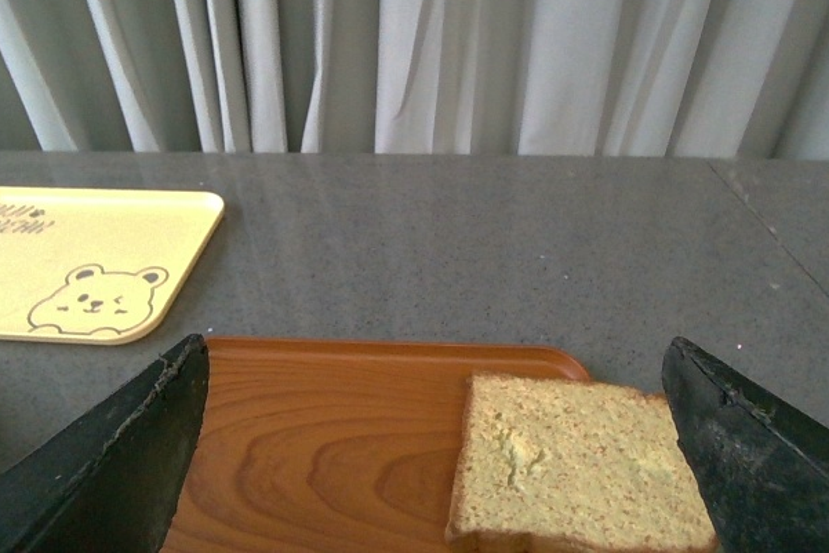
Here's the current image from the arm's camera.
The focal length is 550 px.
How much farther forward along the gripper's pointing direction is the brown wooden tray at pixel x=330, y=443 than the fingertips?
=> Estimated 16.0 cm.
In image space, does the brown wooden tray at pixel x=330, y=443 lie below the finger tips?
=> Yes.
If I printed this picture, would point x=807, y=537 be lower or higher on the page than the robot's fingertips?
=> In the picture, point x=807, y=537 appears lower than the robot's fingertips.
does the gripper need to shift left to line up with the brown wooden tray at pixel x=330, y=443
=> yes
